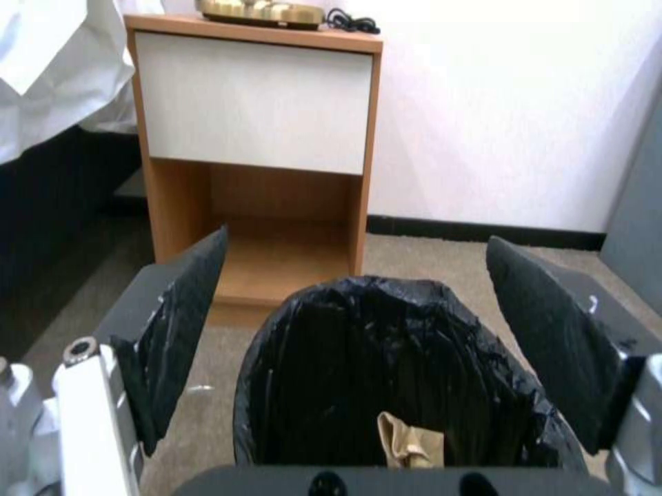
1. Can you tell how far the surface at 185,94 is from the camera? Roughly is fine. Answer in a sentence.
From where the picture was taken, the surface at 185,94 is about 21 inches away.
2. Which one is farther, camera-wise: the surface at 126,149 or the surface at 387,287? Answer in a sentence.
Checking the surface at 126,149 against the surface at 387,287, the farther from the camera turns out to be the surface at 126,149.
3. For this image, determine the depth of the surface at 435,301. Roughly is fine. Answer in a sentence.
The camera sees the surface at 435,301 at a depth of 14 inches.
